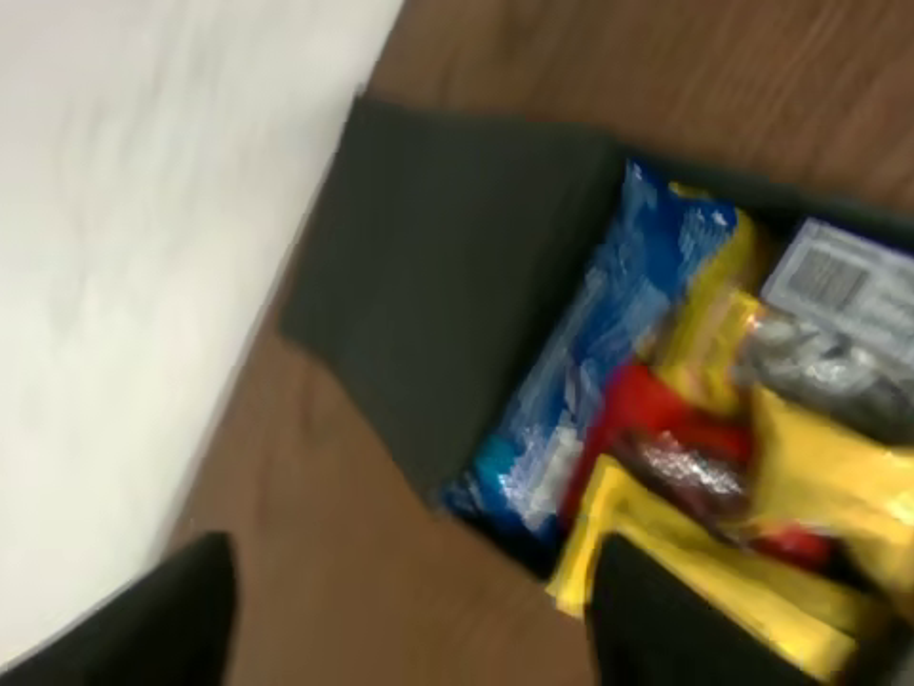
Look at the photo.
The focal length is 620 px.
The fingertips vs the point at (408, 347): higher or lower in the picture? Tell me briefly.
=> In the picture, the fingertips appear lower than the point at (408, 347).
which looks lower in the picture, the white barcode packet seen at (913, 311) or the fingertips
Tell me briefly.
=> The fingertips are lower in the picture.
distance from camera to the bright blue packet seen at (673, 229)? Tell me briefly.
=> Looks like 0.271 metres.
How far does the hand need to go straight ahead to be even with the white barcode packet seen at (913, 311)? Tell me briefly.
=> 0.129 metres along the approach axis.
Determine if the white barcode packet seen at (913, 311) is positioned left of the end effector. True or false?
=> False
